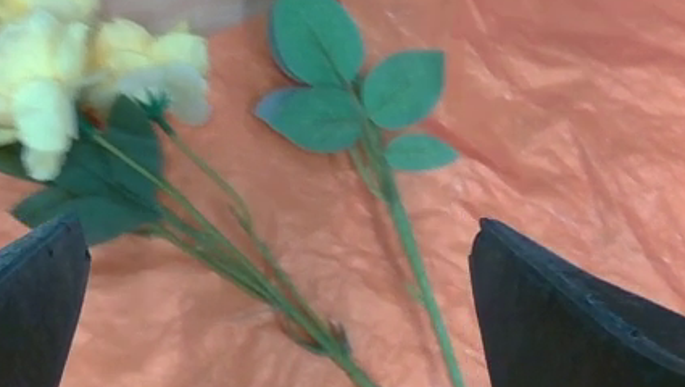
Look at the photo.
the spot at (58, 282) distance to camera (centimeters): 12.6
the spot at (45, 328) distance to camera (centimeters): 12.0
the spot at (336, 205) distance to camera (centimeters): 33.6
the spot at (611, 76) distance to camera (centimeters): 37.2
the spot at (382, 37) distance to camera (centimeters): 35.0
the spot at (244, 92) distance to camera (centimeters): 33.0
